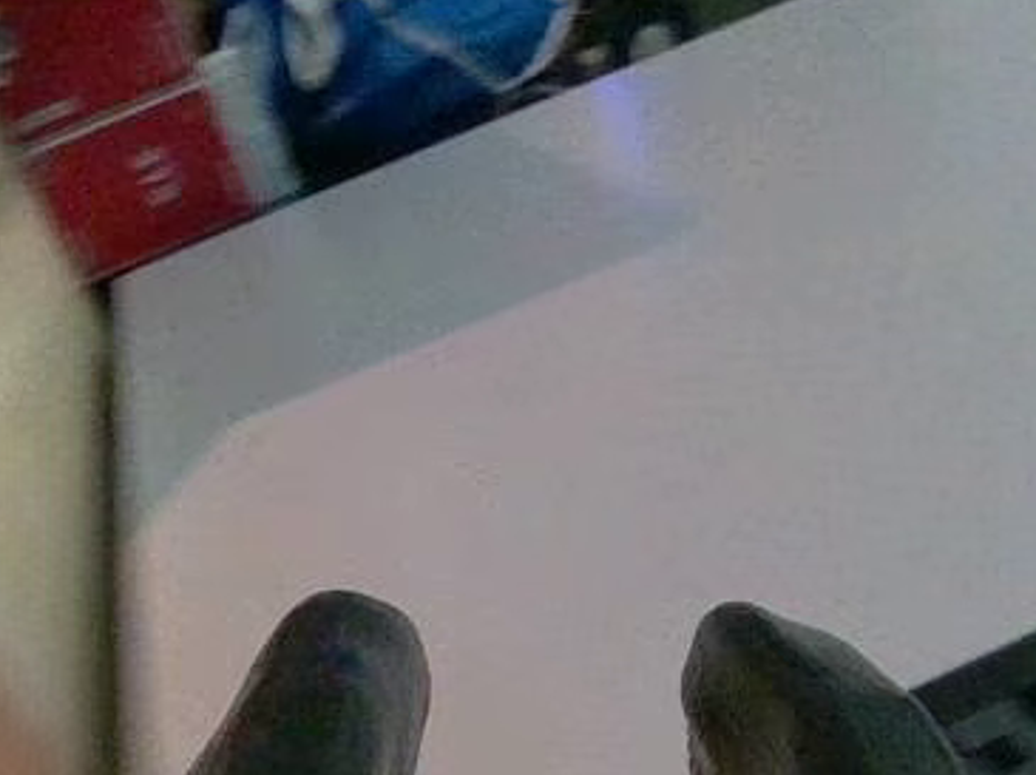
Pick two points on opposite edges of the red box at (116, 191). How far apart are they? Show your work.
Real size ≈ 13.6 cm
Edges: (56, 217), (225, 145)
Size in pixels = √((225 - 56)² + (217 - 145)²) = 184 px
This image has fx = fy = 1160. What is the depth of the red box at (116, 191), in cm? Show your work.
Distance = focal length · real size / size in pixels = 1160 · 13.6 / 184 = 85.7 cm
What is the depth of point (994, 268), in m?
0.402
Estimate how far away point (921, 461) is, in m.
0.324
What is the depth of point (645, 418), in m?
0.395
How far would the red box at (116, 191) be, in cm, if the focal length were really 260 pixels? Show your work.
Distance = focal length · real size / size in pixels = 260 · 13.6 / 184 = 19.2 cm
